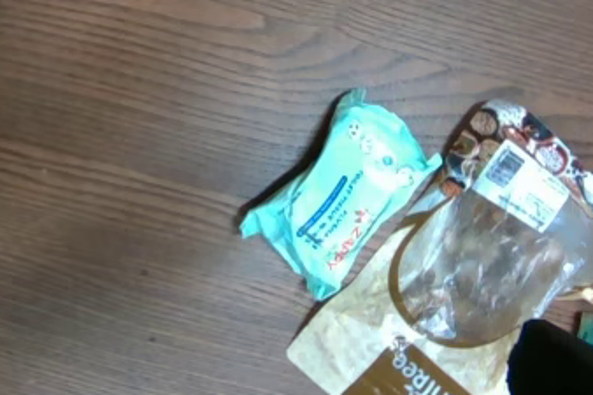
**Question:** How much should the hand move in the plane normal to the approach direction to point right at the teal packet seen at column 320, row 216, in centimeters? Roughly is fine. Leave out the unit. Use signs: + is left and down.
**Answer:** -5, 12

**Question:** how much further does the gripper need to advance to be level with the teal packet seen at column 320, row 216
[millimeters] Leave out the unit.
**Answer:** 226

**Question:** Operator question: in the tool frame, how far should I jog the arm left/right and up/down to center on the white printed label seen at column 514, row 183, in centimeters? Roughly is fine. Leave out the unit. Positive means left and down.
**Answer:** -17, 11

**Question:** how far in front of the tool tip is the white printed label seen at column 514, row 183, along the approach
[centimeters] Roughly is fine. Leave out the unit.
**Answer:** 24

